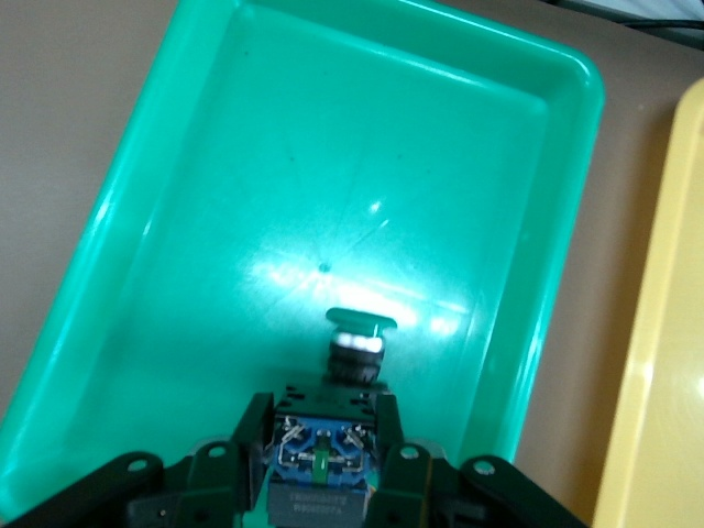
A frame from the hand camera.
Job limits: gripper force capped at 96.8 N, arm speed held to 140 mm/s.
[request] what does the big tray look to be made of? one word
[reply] Plastic
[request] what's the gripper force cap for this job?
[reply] 96.8 N
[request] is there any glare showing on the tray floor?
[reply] Yes, bright glare spots
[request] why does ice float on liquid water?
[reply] Ice is less dense than liquid water because its molecules lock into a more open structure when it freezes.
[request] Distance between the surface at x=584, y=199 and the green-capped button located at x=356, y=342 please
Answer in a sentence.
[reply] The distance separating the surface at x=584, y=199 and the green-capped button located at x=356, y=342 is roughly 17.2 cm.
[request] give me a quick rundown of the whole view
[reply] A large green tray with a shiny floor fills most of the view, sitting on a brownish-grey surface, with part of a yellow tray along the right edge. Dark gripper parts come in from the bottom, around a piece with a green cap, a black neck and a blue section with metal bits.
